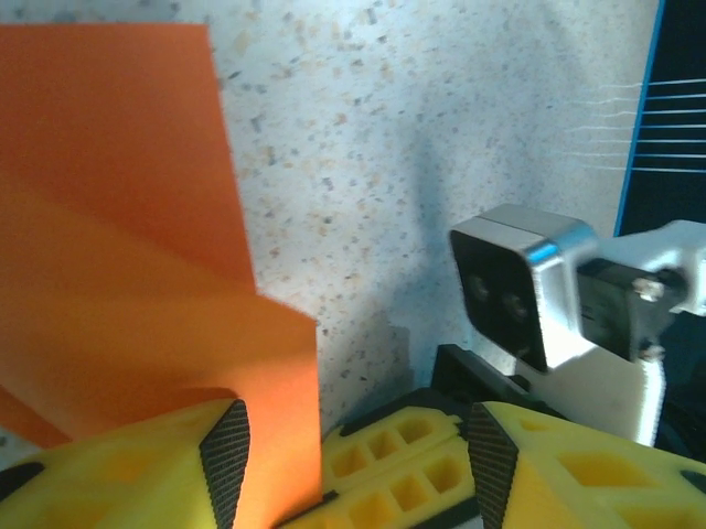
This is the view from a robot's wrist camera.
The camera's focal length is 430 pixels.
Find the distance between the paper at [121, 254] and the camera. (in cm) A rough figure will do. 8 centimetres
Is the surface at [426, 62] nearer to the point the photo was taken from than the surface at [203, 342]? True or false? false
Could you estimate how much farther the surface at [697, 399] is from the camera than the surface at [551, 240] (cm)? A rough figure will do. 6 centimetres
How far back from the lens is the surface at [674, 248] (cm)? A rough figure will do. 11 centimetres
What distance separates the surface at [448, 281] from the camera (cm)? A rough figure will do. 20 centimetres
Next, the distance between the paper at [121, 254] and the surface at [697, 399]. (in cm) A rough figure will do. 21 centimetres
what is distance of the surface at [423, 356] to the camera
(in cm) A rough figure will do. 19 centimetres
